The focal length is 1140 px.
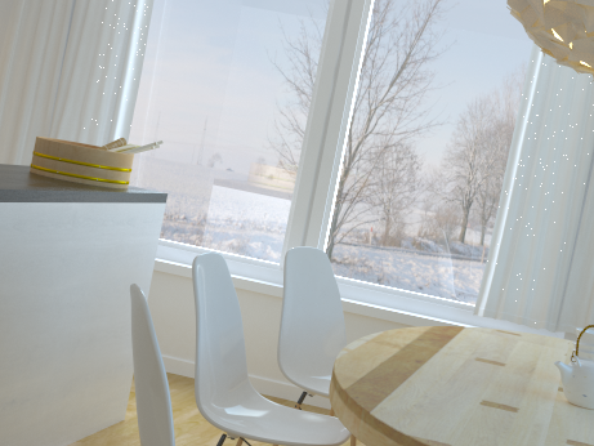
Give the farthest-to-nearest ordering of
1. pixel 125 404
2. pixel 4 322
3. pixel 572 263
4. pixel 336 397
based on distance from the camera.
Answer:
pixel 572 263 → pixel 125 404 → pixel 4 322 → pixel 336 397

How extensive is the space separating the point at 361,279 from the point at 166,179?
1138 mm

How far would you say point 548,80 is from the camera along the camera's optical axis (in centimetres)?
535

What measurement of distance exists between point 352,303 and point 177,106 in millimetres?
1380

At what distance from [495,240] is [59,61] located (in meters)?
2.38

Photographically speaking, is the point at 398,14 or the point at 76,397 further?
the point at 398,14

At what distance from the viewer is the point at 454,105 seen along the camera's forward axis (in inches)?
220

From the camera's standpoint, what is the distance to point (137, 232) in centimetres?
456

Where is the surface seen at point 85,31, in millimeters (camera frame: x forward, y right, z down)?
(5876, -1055, -965)

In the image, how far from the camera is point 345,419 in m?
2.52

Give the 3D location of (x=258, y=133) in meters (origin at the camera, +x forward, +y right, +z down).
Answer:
(5.85, -0.19, -0.46)

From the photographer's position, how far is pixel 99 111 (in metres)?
5.86

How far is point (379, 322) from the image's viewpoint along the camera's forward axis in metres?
5.61

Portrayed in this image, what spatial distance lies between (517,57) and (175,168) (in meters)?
1.84

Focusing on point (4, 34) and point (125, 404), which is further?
point (4, 34)

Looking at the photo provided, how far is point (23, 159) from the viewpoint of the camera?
5.98 m

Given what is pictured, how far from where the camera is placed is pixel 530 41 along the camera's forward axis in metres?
5.48

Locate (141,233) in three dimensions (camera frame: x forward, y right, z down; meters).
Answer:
(4.60, -0.61, 0.04)

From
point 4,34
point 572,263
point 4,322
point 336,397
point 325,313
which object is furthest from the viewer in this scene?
point 4,34

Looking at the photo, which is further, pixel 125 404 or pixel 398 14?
pixel 398 14

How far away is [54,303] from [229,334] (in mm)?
866

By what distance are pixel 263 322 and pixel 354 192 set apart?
0.79m

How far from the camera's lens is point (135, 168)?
19.8 feet
